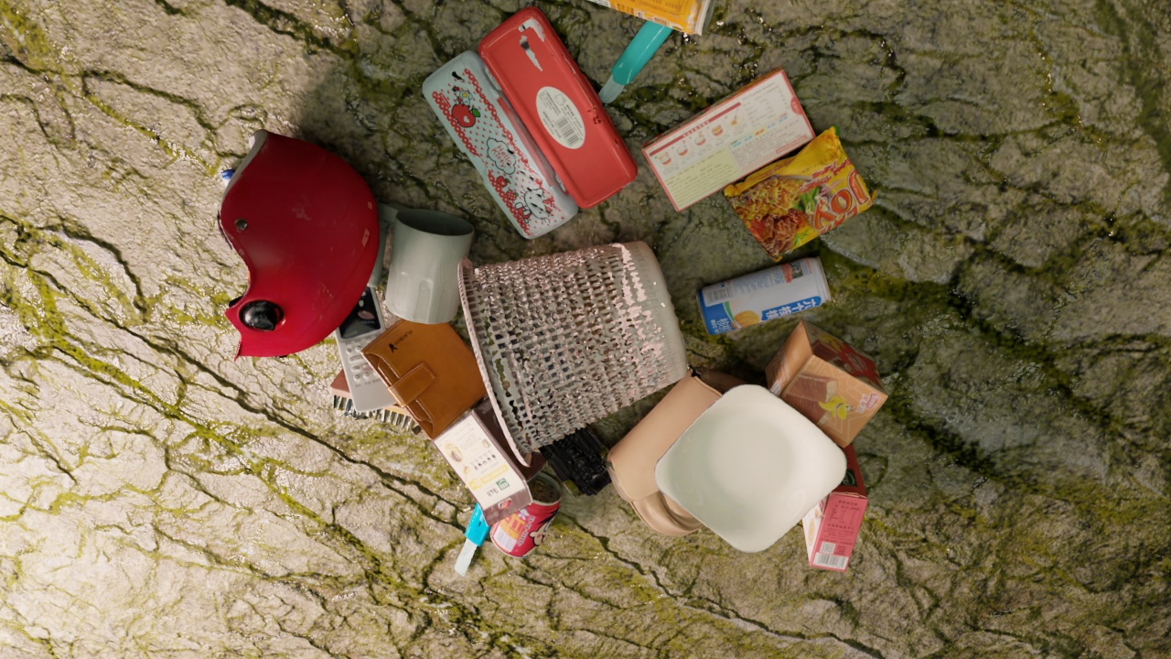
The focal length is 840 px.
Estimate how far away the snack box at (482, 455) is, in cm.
99.0
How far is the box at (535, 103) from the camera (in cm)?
85.6
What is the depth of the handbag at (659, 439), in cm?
96.4
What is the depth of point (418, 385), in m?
0.940
